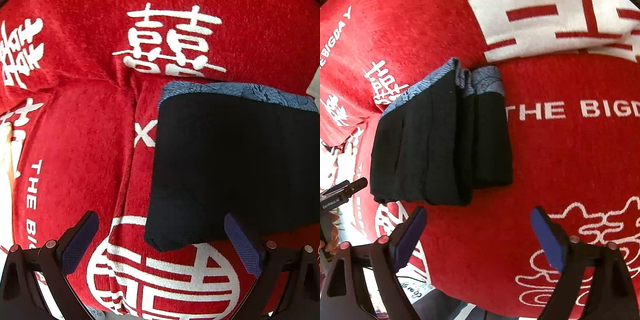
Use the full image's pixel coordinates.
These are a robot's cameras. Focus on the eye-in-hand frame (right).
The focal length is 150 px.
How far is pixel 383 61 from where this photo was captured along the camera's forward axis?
22.3 centimetres

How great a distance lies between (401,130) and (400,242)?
0.214 meters

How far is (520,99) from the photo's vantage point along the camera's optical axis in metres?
0.198

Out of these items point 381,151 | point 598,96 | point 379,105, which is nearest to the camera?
point 598,96

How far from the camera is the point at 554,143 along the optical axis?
0.552ft

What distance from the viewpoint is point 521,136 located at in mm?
189

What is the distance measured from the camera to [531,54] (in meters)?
0.193

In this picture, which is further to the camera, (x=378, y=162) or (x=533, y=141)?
(x=378, y=162)

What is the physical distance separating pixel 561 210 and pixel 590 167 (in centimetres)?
6.1

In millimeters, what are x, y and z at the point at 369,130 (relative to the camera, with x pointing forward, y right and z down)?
(457, -419, -121)

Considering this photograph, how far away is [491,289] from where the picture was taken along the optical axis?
0.560ft

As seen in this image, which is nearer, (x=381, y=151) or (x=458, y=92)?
(x=458, y=92)

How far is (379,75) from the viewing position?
0.262 meters

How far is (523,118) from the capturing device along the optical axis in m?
0.192

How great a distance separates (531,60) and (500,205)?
228 millimetres

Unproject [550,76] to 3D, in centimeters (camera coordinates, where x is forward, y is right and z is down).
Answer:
(18.2, 10.3, -12.4)

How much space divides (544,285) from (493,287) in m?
0.078
